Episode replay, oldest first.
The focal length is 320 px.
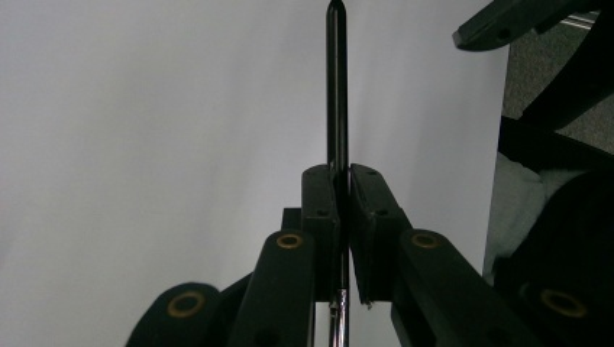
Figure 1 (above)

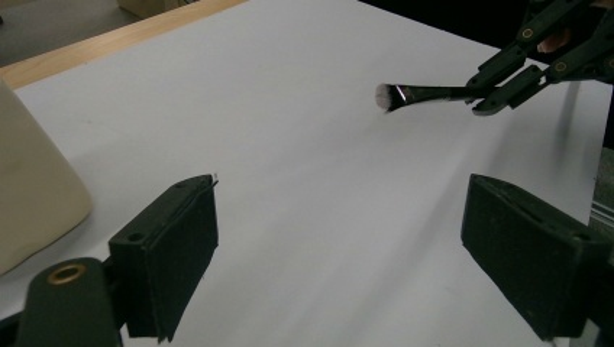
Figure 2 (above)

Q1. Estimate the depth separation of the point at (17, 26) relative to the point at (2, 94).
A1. Around 141.9 centimeters.

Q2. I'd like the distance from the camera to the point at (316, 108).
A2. Around 32.8 centimeters.

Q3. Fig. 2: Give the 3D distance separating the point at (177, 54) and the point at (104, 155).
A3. Around 17.4 centimeters.

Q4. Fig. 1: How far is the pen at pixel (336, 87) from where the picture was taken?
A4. Around 9.2 centimeters.

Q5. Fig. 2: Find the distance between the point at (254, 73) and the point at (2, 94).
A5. Around 24.3 centimeters.

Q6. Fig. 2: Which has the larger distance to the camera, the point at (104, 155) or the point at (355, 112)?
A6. The point at (355, 112).

